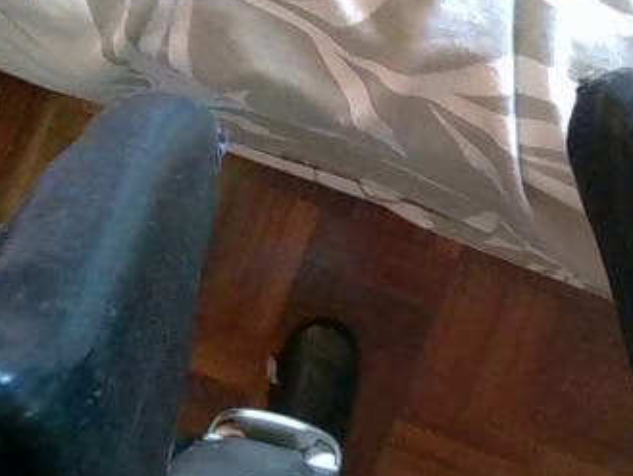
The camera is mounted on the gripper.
Point (x=206, y=160): less than 20 centimeters from camera? Format: JSON
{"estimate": true}
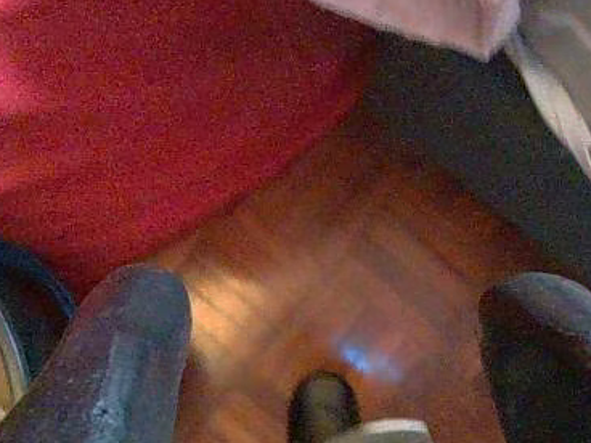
The wooden floor at (x=304, y=283): less than 100 centimeters from camera? Format: JSON
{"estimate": true}
